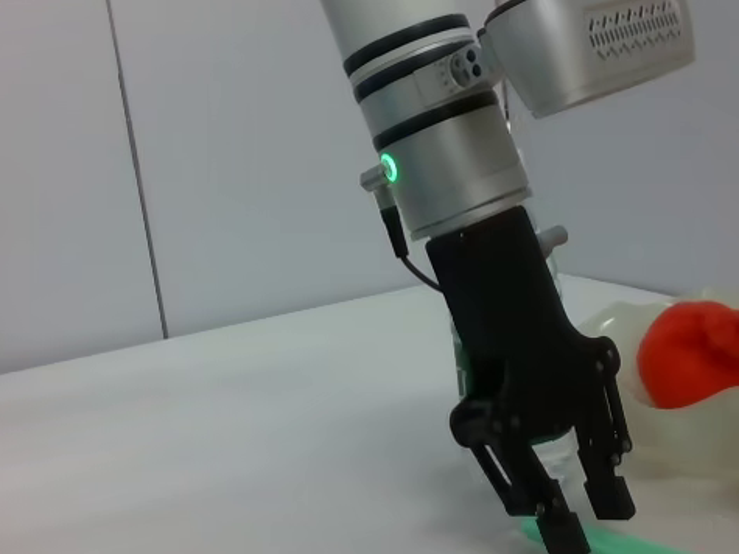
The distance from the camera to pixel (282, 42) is 0.92 m.
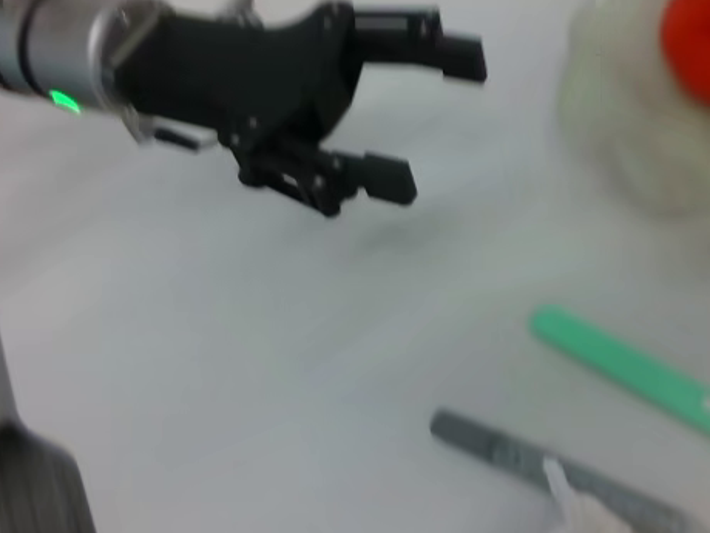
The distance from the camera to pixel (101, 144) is 0.68 m.
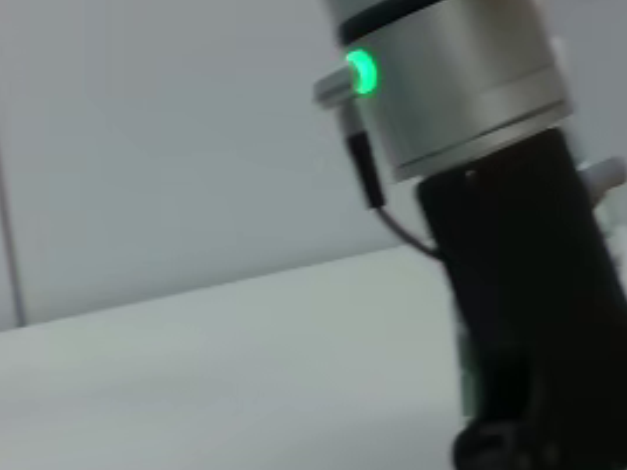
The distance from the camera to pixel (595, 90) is 0.99 m.
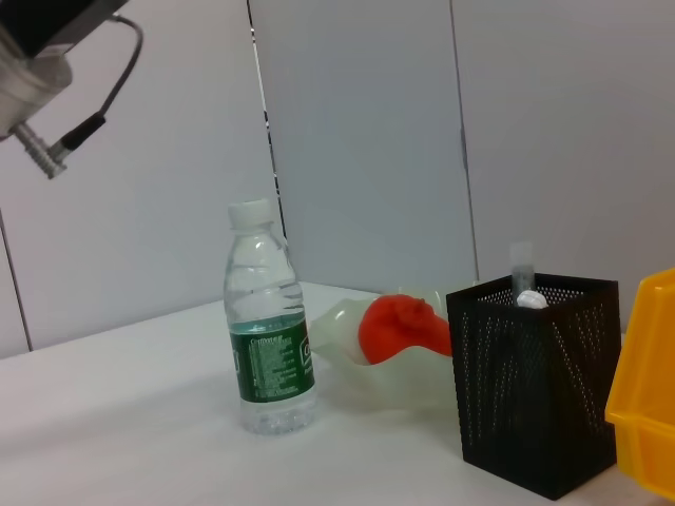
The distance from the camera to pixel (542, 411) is 0.35 m.
